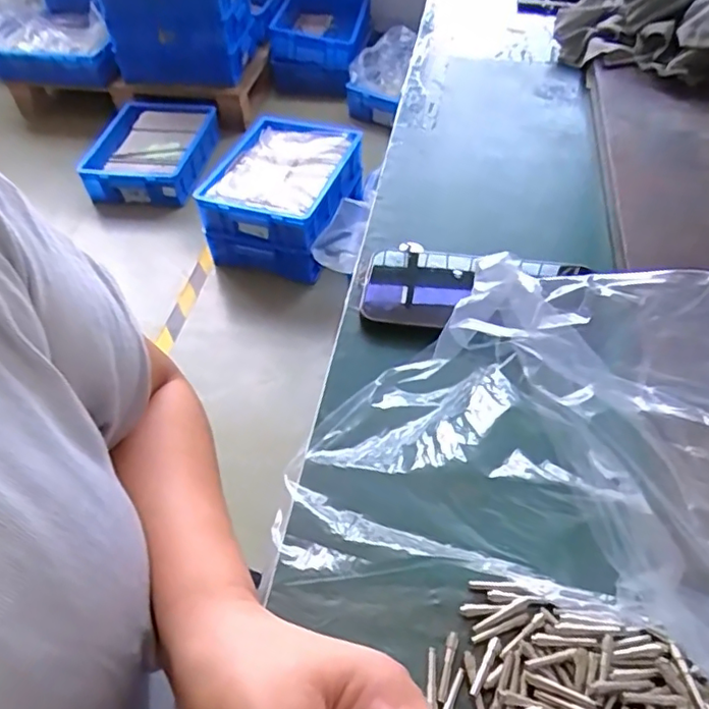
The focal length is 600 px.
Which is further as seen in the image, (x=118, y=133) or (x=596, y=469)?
(x=118, y=133)

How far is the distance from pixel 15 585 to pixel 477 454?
0.19 m

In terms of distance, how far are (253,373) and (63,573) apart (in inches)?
47.73

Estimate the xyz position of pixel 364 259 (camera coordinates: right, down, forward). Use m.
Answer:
(0.008, -0.074, 0.467)

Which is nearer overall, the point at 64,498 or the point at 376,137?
the point at 64,498

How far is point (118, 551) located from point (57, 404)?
0.07 m

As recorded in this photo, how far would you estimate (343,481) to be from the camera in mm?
318

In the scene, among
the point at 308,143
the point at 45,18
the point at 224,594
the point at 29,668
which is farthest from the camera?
the point at 45,18

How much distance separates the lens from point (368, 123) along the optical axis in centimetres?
210.6

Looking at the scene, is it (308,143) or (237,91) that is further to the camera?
(237,91)

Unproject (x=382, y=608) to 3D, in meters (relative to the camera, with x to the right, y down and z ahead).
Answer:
(0.014, 0.123, 0.292)

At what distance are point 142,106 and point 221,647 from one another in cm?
220.9

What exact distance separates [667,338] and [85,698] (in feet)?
0.91

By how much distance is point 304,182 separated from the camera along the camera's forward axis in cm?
156.0

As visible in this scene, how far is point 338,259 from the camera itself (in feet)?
4.78

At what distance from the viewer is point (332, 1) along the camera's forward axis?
2.55 metres

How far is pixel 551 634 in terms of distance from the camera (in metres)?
0.28

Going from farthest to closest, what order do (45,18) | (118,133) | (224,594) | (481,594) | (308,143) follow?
(45,18) > (118,133) > (308,143) > (481,594) > (224,594)

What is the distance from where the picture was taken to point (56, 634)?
0.684 feet

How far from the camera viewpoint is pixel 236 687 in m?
0.20

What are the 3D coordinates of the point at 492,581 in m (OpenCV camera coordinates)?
(0.068, 0.111, 0.295)

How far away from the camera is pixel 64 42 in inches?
85.03

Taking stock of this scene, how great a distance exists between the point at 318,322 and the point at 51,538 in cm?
129.6
